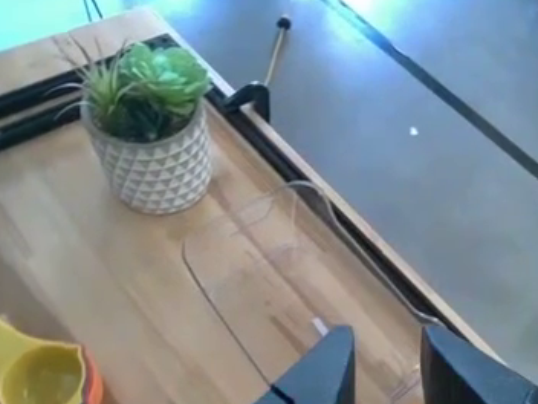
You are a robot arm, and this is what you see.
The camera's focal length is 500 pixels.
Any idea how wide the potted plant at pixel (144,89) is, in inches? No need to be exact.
About 5 inches, judging by the image.
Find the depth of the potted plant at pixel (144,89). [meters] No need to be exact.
Somewhere near 0.51 meters.
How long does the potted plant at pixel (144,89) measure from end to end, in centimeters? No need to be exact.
About 19 centimeters, I think.
